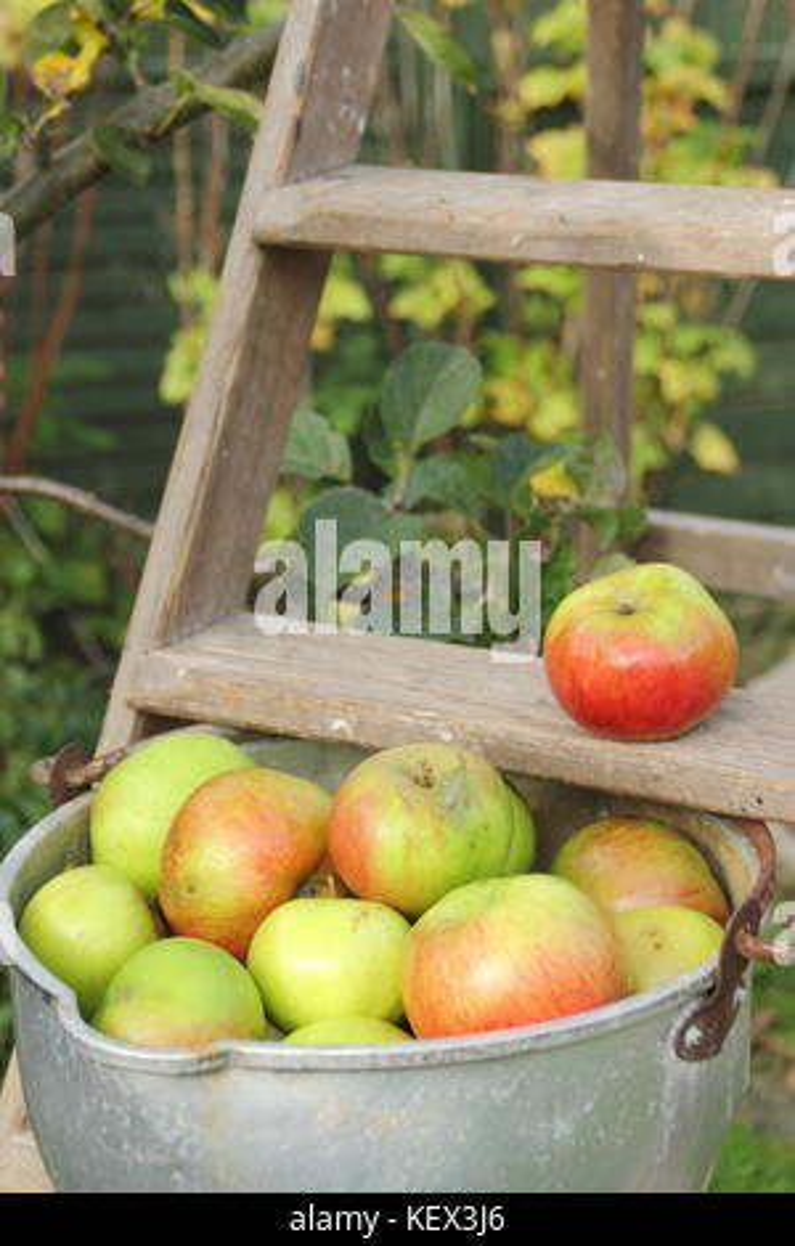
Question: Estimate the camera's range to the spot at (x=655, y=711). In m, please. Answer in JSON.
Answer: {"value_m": 1.22}

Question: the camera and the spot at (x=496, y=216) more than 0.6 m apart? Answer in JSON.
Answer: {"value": true}

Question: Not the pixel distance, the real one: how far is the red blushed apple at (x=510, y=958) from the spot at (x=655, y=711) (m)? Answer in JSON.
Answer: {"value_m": 0.17}

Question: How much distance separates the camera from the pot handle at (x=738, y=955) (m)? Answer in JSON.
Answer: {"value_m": 1.09}

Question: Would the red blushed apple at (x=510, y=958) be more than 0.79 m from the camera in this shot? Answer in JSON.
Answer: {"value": true}

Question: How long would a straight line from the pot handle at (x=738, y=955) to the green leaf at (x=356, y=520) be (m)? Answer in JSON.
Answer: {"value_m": 0.48}

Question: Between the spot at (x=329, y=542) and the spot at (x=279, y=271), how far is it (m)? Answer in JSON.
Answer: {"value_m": 0.17}

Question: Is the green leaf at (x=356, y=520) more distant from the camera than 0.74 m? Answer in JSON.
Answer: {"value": true}

